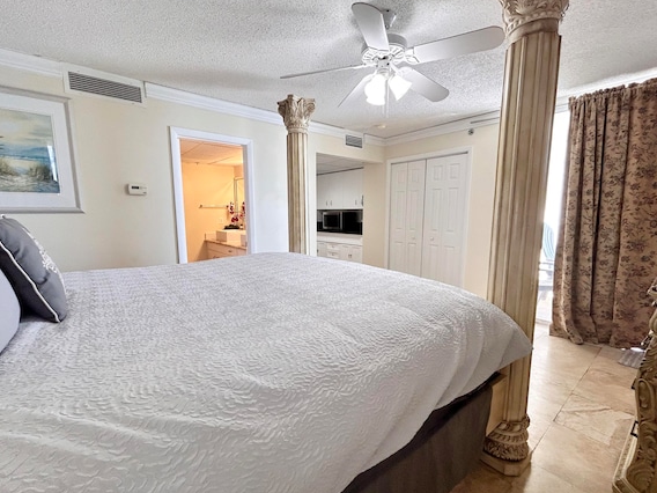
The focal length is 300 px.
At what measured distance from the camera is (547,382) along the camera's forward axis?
2.19 m

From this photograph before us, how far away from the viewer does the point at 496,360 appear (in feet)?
3.90

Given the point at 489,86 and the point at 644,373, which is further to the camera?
the point at 489,86

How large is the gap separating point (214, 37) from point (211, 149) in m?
2.35

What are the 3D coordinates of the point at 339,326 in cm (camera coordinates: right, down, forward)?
(3, 26, 96)

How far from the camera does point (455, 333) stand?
3.39 feet

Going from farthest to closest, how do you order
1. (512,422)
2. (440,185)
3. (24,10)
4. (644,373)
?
1. (440,185)
2. (24,10)
3. (512,422)
4. (644,373)

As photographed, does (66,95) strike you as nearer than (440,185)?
Yes

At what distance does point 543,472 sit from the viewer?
143 cm

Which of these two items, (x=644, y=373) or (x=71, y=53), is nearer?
(x=644, y=373)

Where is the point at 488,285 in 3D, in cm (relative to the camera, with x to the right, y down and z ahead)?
(77, 19, 147)

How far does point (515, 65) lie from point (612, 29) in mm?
1347

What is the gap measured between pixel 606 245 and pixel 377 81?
8.05ft

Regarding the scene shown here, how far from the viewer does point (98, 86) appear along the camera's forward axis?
2513mm

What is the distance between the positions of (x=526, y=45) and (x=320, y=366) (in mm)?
1464

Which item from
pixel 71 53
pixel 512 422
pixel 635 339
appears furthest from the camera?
pixel 635 339

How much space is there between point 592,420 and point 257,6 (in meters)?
3.10

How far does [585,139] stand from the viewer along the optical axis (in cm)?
277

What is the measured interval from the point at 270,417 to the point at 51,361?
0.57 meters

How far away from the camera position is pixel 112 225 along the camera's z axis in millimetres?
2648

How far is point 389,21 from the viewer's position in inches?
73.2

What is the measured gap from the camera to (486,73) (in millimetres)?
2602

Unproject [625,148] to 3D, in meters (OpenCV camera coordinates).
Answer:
(2.47, -0.81, 2.60)
